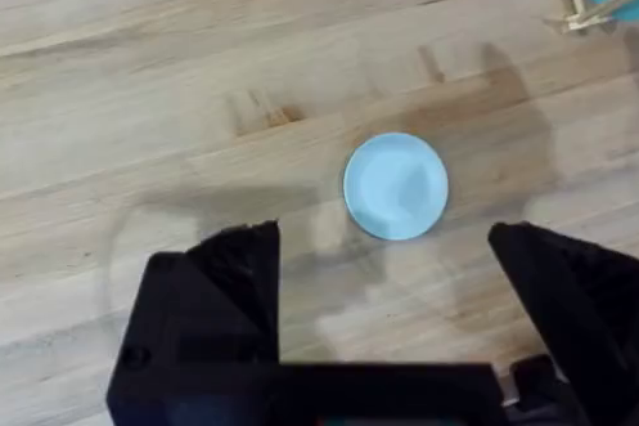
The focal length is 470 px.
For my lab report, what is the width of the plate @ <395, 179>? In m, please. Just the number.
0.114
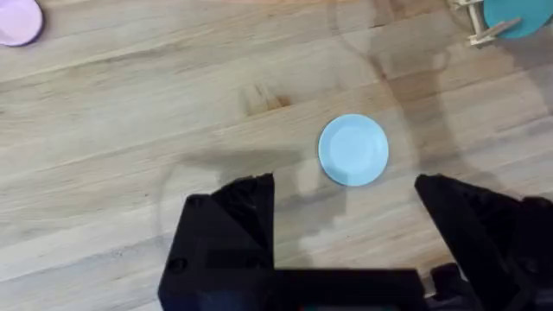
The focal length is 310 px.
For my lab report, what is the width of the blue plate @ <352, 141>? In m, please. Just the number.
0.114
